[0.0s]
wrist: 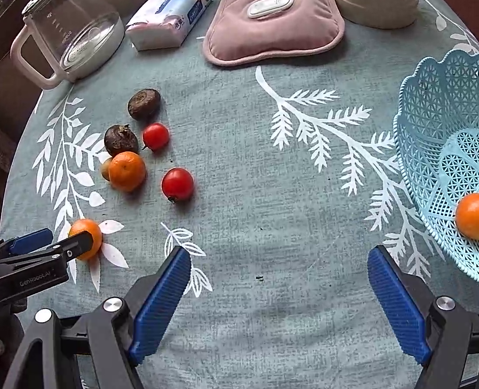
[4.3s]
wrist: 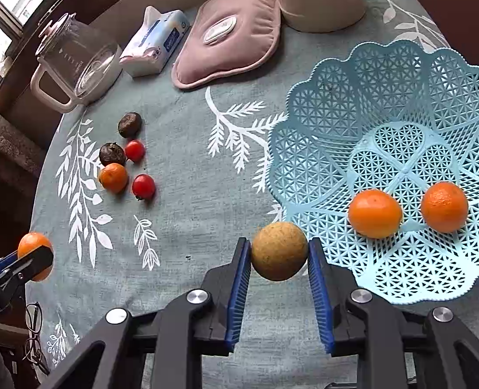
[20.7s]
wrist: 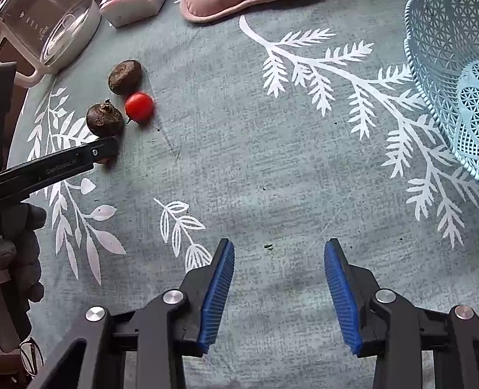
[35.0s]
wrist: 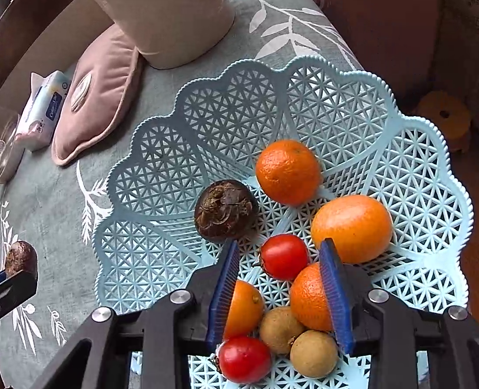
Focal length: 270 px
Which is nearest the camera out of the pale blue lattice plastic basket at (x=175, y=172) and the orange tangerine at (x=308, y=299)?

orange tangerine

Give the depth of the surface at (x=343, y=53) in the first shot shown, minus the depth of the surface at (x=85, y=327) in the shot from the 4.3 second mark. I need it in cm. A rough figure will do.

-6

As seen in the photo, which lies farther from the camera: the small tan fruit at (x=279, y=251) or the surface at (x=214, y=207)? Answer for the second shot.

surface at (x=214, y=207)

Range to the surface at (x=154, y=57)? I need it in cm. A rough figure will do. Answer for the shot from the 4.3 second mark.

40

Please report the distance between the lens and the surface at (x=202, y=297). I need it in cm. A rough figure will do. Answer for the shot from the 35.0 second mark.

9

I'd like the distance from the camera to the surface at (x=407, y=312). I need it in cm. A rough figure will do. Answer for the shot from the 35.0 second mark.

6

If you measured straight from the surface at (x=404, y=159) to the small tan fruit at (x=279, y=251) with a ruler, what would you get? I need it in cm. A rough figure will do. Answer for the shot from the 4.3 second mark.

16

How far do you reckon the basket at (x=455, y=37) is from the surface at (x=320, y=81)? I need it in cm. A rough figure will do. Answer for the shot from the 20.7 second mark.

13

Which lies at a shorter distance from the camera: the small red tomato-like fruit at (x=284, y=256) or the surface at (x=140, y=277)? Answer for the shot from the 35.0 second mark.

small red tomato-like fruit at (x=284, y=256)

